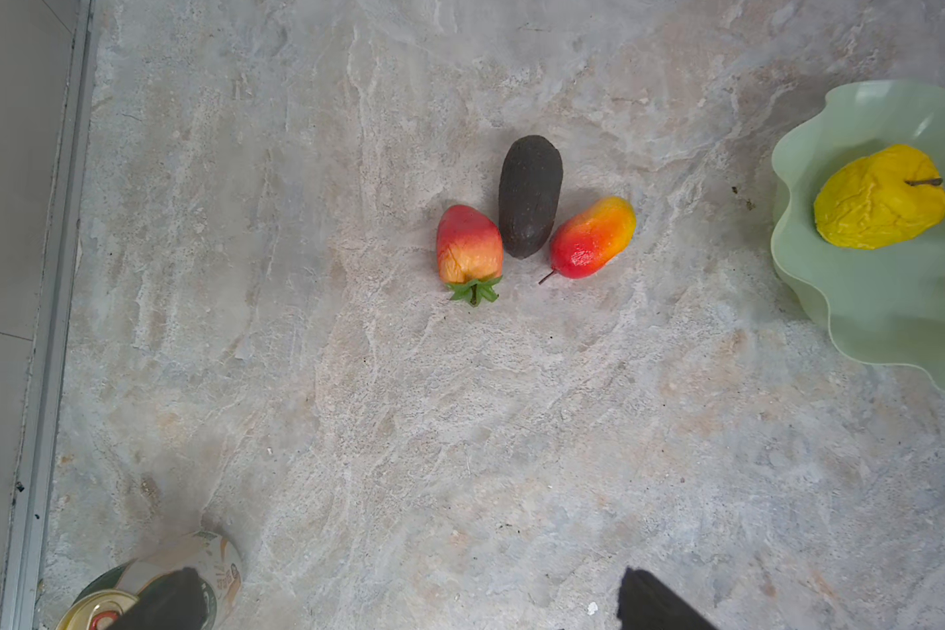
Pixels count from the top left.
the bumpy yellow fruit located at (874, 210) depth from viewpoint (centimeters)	35
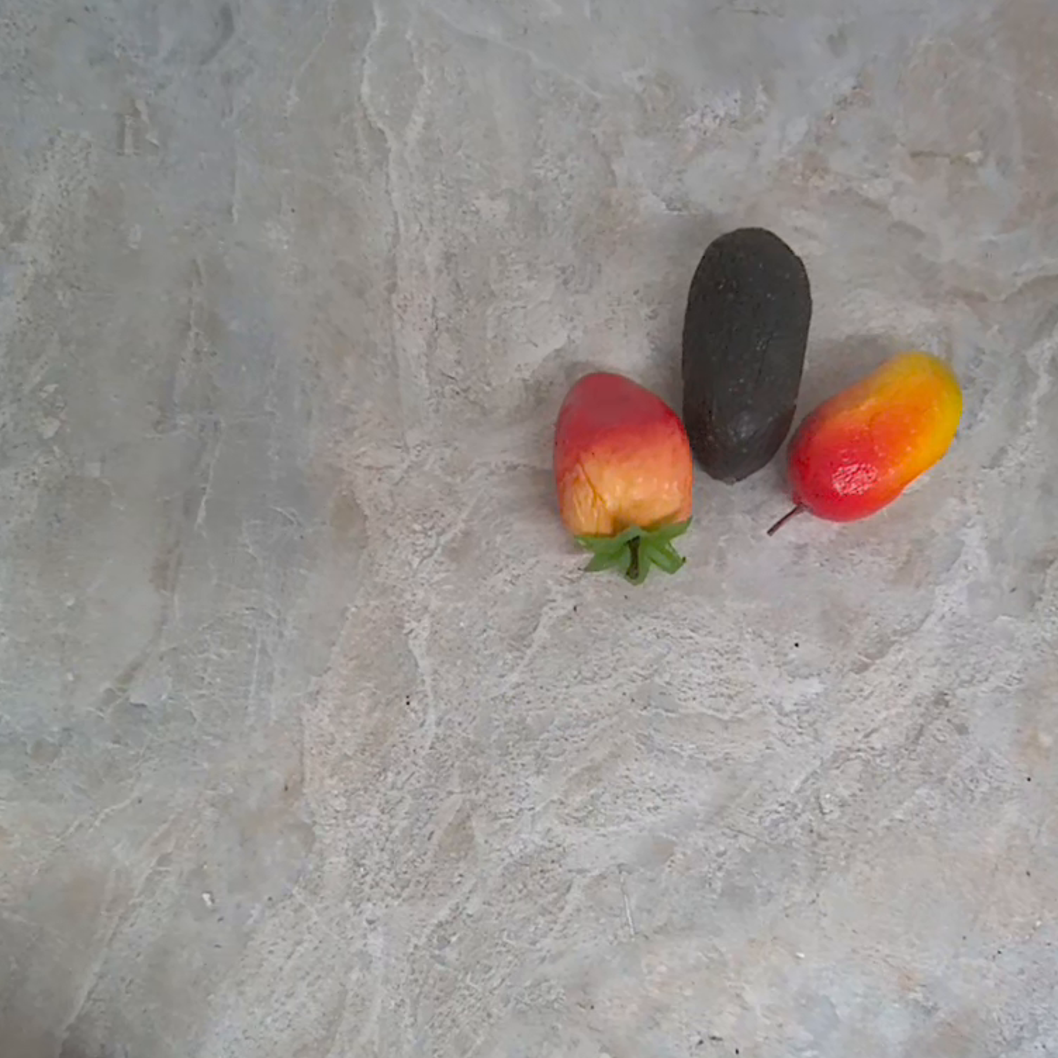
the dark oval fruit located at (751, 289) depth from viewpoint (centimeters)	37
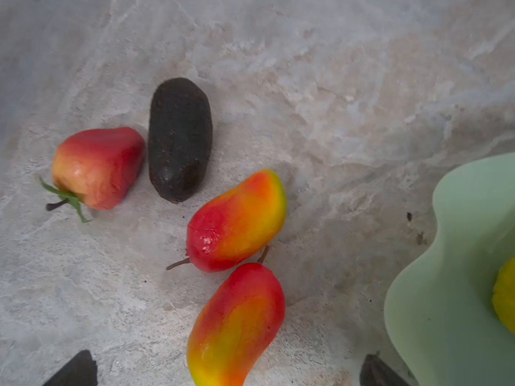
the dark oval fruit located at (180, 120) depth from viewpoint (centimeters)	19
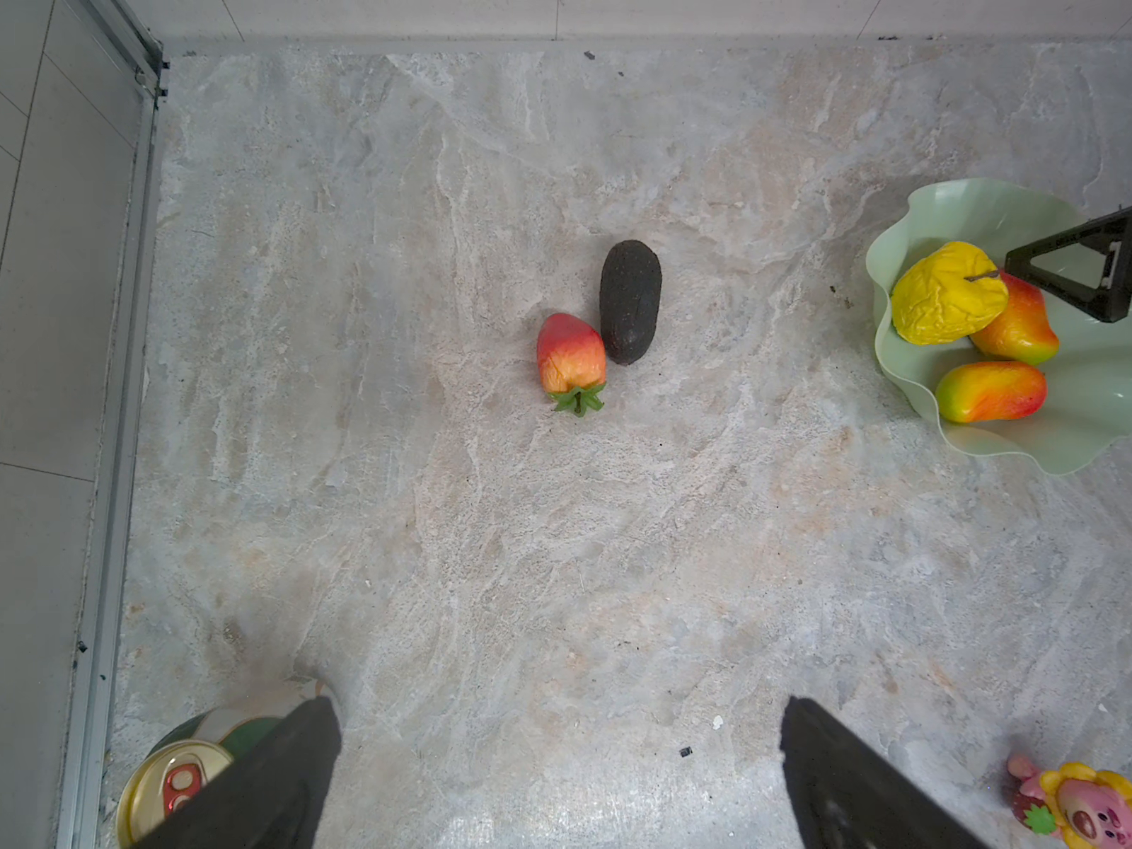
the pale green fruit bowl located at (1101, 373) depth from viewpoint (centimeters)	39
